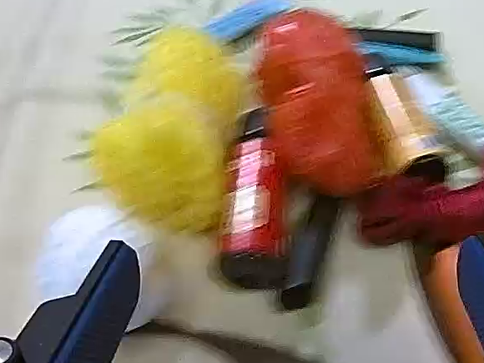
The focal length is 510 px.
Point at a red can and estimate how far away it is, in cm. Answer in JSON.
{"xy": [254, 196], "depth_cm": 17.2}
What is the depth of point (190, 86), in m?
0.176
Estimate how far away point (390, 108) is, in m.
0.209
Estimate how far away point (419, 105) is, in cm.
22.8
